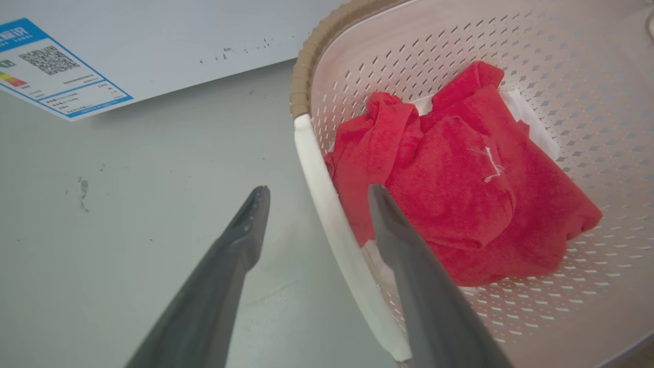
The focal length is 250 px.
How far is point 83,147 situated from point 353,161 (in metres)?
0.347

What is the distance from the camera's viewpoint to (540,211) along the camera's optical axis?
0.714 feet

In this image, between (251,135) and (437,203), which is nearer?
(437,203)

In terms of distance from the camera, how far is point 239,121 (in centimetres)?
31.1

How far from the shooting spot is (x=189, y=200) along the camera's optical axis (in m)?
0.294

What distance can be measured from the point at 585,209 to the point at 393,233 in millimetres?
230

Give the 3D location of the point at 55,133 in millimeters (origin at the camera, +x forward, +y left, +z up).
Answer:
(312, 356, 56)

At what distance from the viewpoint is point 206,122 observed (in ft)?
1.027

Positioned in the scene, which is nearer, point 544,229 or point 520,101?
point 544,229

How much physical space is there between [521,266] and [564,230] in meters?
0.047

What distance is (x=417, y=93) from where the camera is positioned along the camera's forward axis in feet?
0.889

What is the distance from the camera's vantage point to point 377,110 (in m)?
0.224

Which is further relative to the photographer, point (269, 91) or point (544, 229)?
point (269, 91)

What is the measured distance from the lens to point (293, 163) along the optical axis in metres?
0.298

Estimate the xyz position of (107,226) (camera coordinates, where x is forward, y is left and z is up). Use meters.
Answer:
(0.287, 0.258, -0.060)

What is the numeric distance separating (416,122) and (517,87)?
0.169 metres

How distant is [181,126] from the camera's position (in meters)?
0.313
